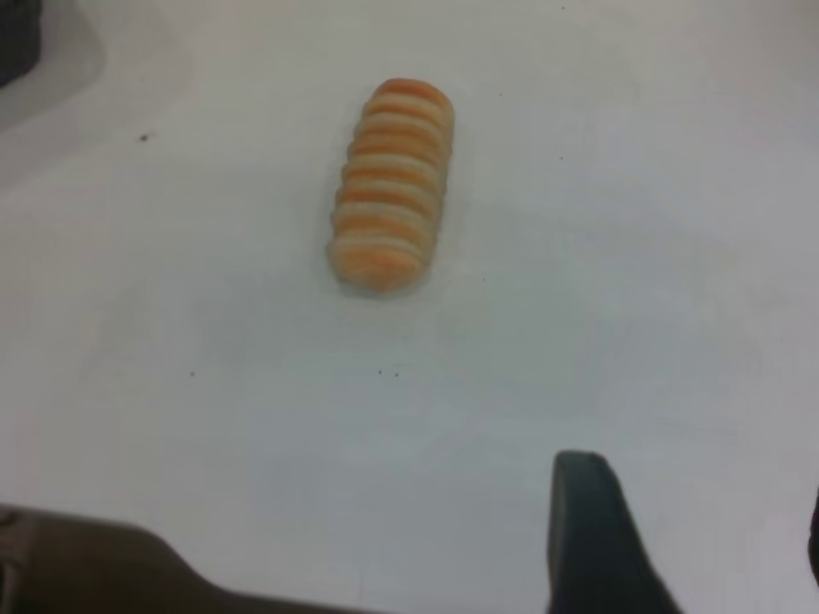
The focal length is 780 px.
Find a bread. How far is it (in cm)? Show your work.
Location: (388, 211)
Edges: (342, 174), (443, 195)
Size in the image = sqrt((443 - 342)^2 + (195 - 174)^2) = 103 px
Real size: about 6.3 cm
Distance from the camera = focal length * real size / size in the image = 780 * 6.3 / 103 = 47.7 cm
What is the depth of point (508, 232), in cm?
49.6
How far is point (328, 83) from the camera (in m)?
0.547
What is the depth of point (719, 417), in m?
0.444
